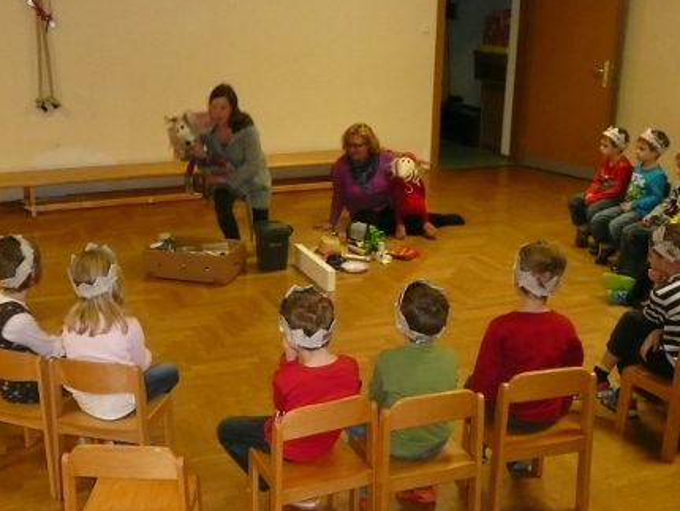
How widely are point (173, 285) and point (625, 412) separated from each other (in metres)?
2.77

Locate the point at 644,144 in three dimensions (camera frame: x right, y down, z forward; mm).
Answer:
(1955, -713, 5467)

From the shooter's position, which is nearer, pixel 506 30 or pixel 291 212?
pixel 291 212

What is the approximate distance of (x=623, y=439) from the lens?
3.40m

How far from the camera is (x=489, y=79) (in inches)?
365

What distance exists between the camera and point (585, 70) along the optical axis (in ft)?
25.7

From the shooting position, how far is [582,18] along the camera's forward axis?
779 cm

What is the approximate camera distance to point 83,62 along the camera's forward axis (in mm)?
6797

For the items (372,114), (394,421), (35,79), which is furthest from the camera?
(372,114)

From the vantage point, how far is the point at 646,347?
3326 mm

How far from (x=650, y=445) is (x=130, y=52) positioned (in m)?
5.30

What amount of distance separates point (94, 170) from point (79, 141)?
0.97ft

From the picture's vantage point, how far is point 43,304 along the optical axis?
15.3 feet

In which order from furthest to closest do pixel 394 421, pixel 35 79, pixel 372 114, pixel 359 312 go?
pixel 372 114 > pixel 35 79 > pixel 359 312 > pixel 394 421

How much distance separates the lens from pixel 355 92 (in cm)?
781

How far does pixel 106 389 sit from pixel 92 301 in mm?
338

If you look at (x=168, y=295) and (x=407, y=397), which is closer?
(x=407, y=397)

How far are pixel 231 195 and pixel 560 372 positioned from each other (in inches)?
131

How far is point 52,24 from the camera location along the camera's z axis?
6619 millimetres

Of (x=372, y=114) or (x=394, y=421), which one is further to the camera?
(x=372, y=114)

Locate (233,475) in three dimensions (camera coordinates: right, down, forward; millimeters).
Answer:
(-405, 834, 3082)

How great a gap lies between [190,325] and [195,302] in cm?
33

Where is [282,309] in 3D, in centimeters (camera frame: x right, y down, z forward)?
(-18, 17, 260)
